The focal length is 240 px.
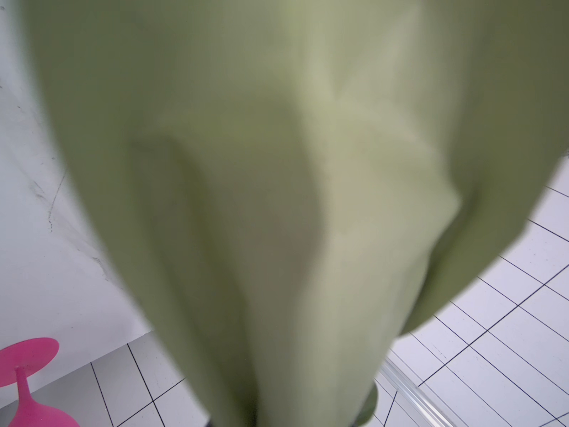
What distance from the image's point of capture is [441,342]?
23.57 inches

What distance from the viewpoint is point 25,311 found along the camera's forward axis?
0.258 metres

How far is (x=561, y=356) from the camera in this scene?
46.2cm

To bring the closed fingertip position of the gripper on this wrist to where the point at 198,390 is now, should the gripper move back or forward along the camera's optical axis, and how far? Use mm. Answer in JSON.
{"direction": "back", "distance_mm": 19}

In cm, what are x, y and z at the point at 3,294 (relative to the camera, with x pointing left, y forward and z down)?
(28.0, 23.3, 7.5)

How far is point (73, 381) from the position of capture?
373mm

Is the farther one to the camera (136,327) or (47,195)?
(136,327)

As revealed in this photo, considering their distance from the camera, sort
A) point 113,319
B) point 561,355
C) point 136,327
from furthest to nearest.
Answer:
point 561,355
point 136,327
point 113,319

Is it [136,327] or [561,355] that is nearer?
[136,327]

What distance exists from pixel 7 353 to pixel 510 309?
83.3 cm

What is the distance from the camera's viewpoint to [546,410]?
1.561 ft

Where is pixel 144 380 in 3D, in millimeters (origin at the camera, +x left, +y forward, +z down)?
(276, 468, 308)

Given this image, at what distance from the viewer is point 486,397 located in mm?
544

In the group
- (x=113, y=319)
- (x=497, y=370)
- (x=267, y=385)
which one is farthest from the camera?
(x=497, y=370)

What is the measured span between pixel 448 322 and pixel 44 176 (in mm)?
770

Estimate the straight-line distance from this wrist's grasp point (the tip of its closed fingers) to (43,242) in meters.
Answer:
0.277

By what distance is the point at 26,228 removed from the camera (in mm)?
218

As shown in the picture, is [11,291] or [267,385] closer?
[267,385]

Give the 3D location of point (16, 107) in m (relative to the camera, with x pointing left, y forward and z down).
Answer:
(0.198, 0.173, -0.073)

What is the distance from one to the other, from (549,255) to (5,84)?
789 millimetres

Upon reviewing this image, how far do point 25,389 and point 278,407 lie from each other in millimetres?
398

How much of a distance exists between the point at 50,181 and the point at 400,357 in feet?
2.638

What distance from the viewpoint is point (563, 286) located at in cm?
46.0

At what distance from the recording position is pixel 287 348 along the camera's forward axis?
0.219 ft

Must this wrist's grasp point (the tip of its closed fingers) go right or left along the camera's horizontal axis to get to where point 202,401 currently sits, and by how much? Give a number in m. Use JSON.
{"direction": "left", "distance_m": 0.025}

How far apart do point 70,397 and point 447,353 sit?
2.582ft

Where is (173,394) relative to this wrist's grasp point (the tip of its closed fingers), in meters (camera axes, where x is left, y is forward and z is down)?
(0.221, 0.378, 0.287)
